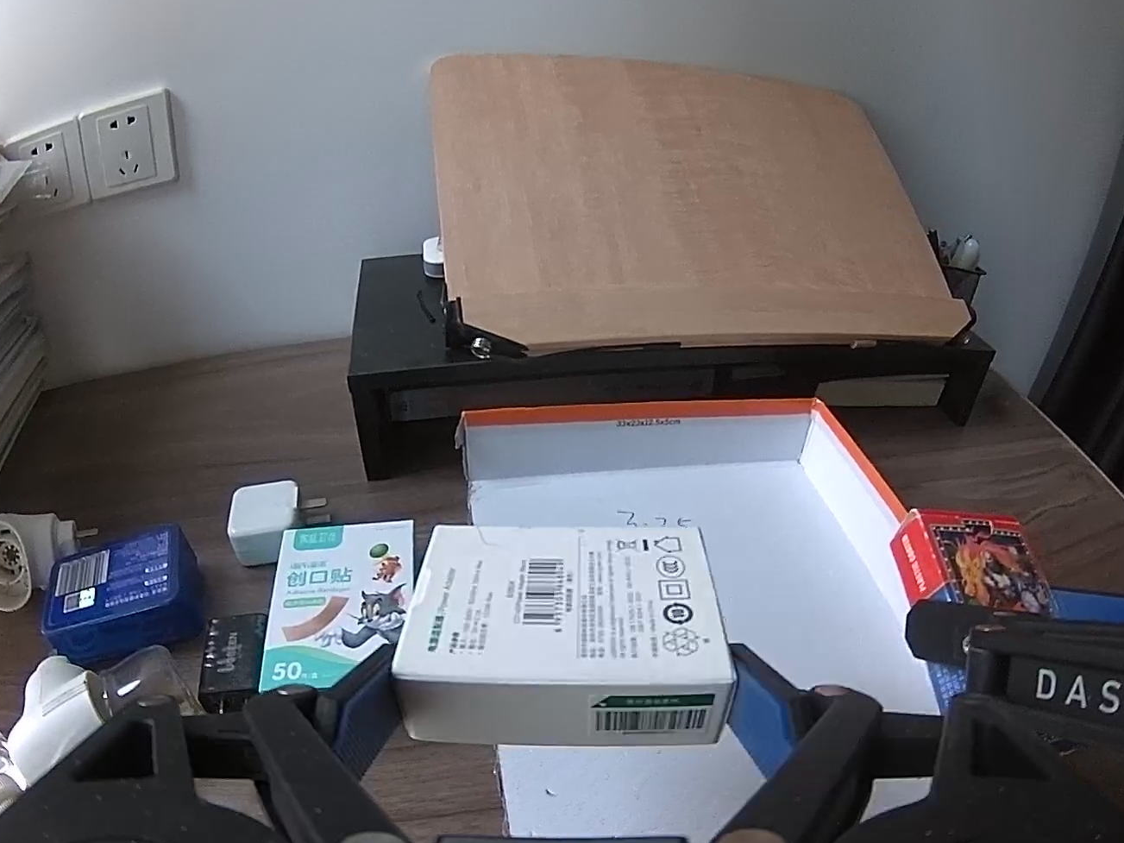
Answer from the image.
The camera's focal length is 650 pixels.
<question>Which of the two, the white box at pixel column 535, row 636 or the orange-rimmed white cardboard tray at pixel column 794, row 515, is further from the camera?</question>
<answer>It's the orange-rimmed white cardboard tray.</answer>
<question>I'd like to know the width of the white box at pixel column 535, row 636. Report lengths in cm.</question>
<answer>About 7.1 centimeters.</answer>
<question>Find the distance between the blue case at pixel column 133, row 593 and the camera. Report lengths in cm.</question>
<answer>The depth is 26.6 centimeters.</answer>
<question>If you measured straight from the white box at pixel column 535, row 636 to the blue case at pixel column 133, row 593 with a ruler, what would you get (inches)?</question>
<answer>The distance is about 9.6 inches.</answer>
